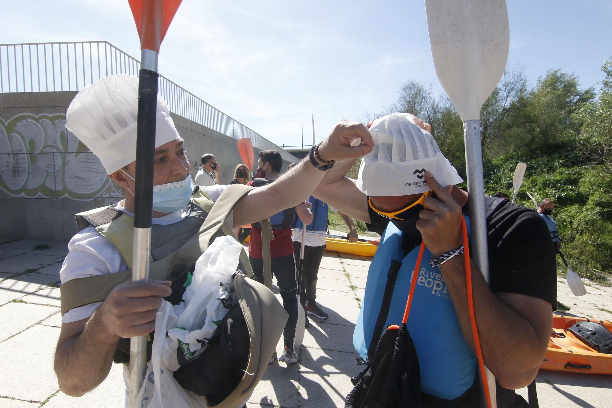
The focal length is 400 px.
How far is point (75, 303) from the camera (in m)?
0.768
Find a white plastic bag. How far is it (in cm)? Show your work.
Location: (190, 324)
Opposite edges: (152, 406), (229, 236)
Apparent span = √((229 - 152)² + (406 - 236)²) = 187 px
Real span ≈ 33.5 cm
Depth = focal length × real span / apparent span = 400 × 33.5 / 187 = 71.7 cm
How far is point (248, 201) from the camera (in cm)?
110.6
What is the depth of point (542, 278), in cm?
78.3
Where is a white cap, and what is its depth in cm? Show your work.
Location: (113, 120)
Opposite edges: (68, 106), (178, 137)
Apparent span = √((178 - 68)² + (137 - 106)²) = 114 px
Real span ≈ 23.8 cm
Depth = focal length × real span / apparent span = 400 × 23.8 / 114 = 83.5 cm
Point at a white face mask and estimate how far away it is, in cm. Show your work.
Location: (170, 195)
Opposite edges: (132, 195), (191, 194)
Apparent span = √((191 - 132)² + (195 - 194)²) = 59 px
Real span ≈ 13.5 cm
Depth = focal length × real span / apparent span = 400 × 13.5 / 59 = 91.5 cm
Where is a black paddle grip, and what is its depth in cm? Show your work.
Location: (145, 147)
Opposite edges: (142, 227), (147, 69)
Apparent span = √((147 - 142)² + (227 - 69)²) = 158 px
Real span ≈ 24.1 cm
Depth = focal length × real span / apparent span = 400 × 24.1 / 158 = 61.0 cm
